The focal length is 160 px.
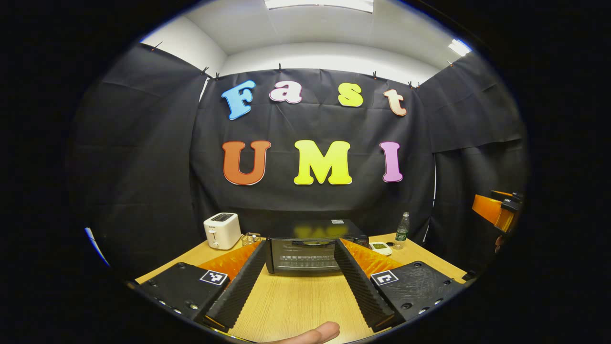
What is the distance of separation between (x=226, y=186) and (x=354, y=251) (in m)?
0.82

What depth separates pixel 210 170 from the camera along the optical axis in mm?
771

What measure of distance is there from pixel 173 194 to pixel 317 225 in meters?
0.77

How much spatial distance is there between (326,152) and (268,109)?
0.46 meters

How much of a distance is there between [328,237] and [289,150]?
22.54 inches

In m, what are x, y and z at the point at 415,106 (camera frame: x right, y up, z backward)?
(0.878, 0.621, -0.833)

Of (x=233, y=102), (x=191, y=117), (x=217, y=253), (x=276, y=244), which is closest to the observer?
(x=276, y=244)

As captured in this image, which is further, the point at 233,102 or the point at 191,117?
the point at 233,102

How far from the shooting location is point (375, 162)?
32.18 inches

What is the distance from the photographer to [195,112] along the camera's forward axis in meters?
0.71

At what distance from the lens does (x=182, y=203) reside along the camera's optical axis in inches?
25.96

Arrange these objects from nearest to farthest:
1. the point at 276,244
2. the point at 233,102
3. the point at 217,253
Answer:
the point at 276,244 < the point at 217,253 < the point at 233,102

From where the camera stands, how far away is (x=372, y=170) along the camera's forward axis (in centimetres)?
81.1

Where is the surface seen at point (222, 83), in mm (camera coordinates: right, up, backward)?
(-605, 780, -809)

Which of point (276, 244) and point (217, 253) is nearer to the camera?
point (276, 244)

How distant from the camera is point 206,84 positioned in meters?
0.78

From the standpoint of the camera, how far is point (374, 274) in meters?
0.07

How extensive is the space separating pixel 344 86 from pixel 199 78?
40.73 inches

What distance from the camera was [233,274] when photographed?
75mm

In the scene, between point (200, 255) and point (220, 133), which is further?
point (220, 133)

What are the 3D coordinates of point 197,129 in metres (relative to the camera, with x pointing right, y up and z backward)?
(-0.679, 0.336, -0.760)

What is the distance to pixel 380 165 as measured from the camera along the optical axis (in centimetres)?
81.6

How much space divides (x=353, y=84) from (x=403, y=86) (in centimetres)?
49.1
